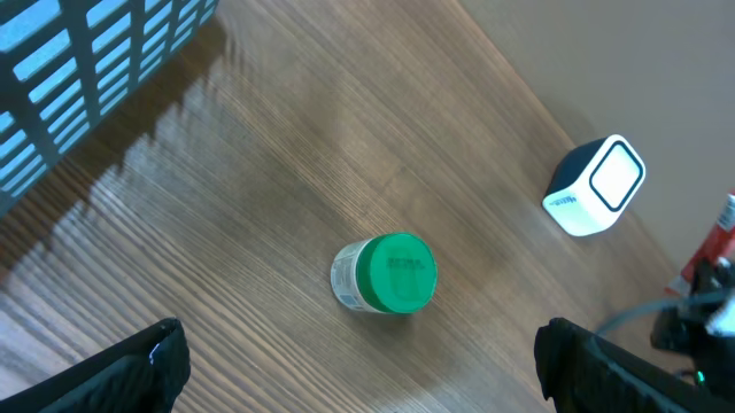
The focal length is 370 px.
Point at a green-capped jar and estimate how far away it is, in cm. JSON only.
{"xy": [384, 267], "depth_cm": 29.7}
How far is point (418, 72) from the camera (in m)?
0.477
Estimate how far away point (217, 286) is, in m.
0.314
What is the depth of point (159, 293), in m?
0.293
